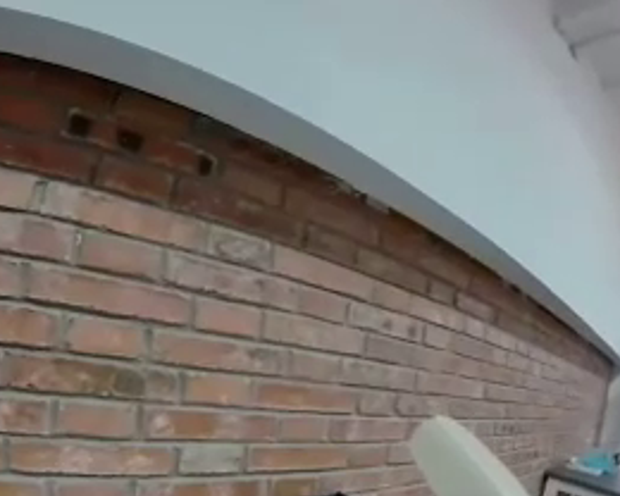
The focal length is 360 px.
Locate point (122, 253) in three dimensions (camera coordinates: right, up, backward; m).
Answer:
(-0.267, 0.002, -0.493)

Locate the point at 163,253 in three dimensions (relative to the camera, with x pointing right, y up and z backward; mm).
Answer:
(-218, -2, -527)

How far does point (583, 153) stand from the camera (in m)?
1.440

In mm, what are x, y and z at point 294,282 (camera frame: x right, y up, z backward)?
(-28, -61, -651)

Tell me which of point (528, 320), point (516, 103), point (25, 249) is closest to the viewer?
point (25, 249)

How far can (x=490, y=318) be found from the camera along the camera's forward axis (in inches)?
41.05

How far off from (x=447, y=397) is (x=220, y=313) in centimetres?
67.2

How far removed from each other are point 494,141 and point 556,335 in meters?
1.023

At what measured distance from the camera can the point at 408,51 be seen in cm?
72.2

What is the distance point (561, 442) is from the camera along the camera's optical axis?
1.449 m

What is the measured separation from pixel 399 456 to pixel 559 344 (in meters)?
1.140

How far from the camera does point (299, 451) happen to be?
591mm

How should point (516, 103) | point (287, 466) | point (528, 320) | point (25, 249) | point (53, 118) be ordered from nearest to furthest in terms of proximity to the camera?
point (25, 249) → point (53, 118) → point (287, 466) → point (516, 103) → point (528, 320)

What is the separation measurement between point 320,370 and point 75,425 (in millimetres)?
432

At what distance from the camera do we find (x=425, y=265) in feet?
2.878

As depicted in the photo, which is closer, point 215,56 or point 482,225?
point 215,56

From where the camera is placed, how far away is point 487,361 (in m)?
1.015

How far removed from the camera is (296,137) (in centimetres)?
58.4

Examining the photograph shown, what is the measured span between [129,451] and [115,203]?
0.366m

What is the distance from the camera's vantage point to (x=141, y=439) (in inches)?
17.57

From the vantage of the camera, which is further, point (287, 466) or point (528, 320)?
point (528, 320)

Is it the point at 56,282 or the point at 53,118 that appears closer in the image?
the point at 56,282

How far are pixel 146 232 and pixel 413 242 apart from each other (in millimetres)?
592
